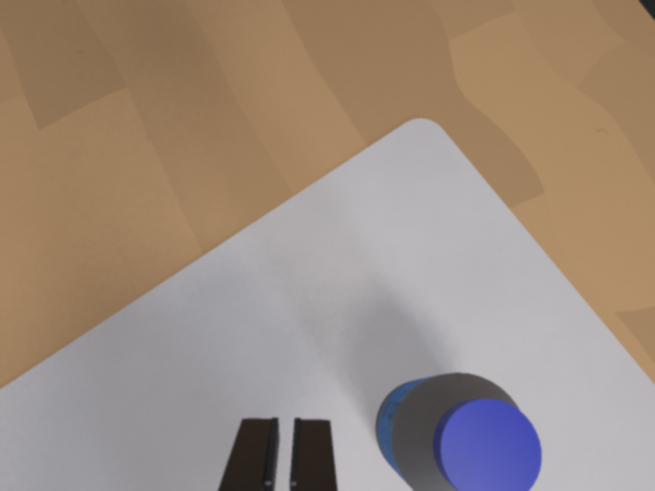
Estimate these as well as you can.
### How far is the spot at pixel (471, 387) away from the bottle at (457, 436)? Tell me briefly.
Estimated: 32 millimetres.

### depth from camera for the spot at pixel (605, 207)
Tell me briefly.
Roughly 319 millimetres from the viewpoint.

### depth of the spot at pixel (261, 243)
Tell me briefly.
312 millimetres or so.

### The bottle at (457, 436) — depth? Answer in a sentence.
That's 171 millimetres.

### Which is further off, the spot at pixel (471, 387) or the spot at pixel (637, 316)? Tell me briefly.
The spot at pixel (637, 316), I'd say.

